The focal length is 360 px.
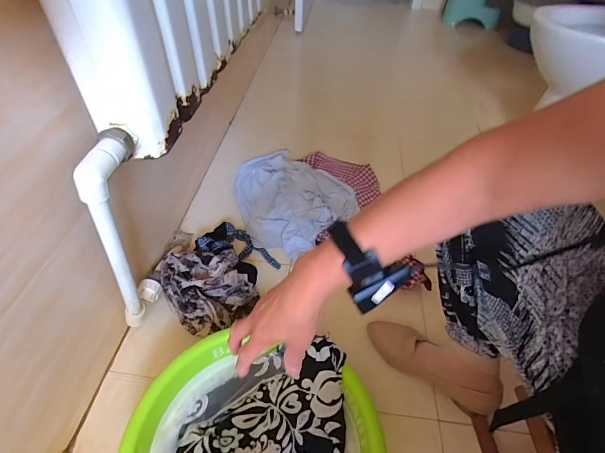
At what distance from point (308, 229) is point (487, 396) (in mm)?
476

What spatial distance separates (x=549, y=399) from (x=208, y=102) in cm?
112.3

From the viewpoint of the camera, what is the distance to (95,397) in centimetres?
62.5

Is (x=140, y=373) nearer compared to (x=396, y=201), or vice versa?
(x=396, y=201)

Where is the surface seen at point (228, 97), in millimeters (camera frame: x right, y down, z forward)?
(-258, -450, 1243)

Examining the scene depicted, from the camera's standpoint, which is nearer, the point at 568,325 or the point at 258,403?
the point at 568,325

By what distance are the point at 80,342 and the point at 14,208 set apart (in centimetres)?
26.9

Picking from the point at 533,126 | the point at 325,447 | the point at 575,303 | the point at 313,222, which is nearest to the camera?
the point at 533,126

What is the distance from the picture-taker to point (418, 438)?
60.7cm

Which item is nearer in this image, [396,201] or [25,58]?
[396,201]

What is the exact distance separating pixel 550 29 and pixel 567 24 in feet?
0.12

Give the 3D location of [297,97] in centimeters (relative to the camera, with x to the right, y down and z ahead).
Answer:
(-2.1, -49.2, 136.7)

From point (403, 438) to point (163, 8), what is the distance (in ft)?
2.46

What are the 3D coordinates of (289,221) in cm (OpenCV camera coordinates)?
(-3.4, -1.2, 89.6)

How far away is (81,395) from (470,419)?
666 mm

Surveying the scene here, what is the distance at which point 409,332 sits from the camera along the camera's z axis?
69.5 cm

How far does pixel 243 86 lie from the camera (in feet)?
4.44

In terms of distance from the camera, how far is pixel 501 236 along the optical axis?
1.413ft

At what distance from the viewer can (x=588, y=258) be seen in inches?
15.60

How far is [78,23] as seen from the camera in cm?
38.2

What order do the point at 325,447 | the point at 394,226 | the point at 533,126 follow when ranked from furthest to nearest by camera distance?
the point at 325,447, the point at 394,226, the point at 533,126

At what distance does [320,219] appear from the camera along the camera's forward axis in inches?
34.07

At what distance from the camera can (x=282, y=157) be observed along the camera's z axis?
1.08 metres
